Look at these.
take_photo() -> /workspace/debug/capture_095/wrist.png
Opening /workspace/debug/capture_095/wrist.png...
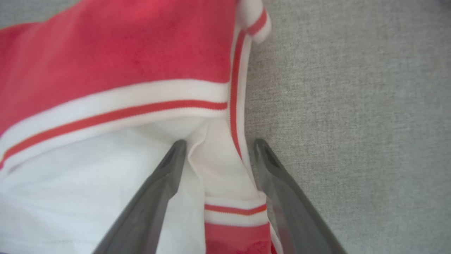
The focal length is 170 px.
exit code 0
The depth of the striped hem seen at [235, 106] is 3.5 in.
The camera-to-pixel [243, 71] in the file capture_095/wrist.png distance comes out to 3.4 in.
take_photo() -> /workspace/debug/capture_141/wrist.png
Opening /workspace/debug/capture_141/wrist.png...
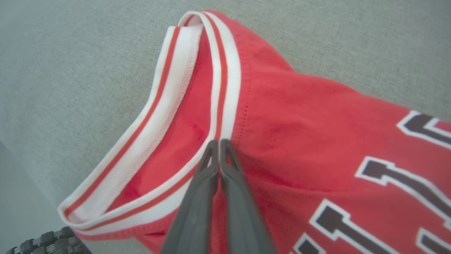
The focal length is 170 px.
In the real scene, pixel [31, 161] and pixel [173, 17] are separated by 8.4 in, point to point.
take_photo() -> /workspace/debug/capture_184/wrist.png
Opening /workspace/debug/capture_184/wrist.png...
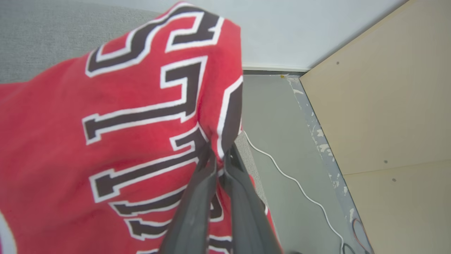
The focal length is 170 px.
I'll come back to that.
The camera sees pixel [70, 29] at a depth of 7.7 in.
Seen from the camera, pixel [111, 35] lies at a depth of 8.6 in.
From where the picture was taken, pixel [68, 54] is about 7.2 in away.
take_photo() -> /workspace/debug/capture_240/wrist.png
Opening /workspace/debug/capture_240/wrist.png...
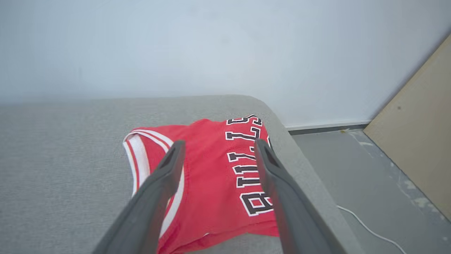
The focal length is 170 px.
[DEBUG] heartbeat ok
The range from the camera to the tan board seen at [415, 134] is 34.0 in.
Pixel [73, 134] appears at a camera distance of 10.9 in.
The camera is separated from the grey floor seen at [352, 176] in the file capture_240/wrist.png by 36.4 in.
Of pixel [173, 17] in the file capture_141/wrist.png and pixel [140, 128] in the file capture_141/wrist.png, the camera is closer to pixel [140, 128] in the file capture_141/wrist.png.
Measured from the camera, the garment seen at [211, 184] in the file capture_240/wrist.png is 7.6 in away.
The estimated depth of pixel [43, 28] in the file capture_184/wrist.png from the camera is 7.1 in.
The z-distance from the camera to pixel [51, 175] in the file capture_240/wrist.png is 8.7 in.
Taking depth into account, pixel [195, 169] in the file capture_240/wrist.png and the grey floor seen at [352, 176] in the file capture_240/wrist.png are 41.0 in apart.
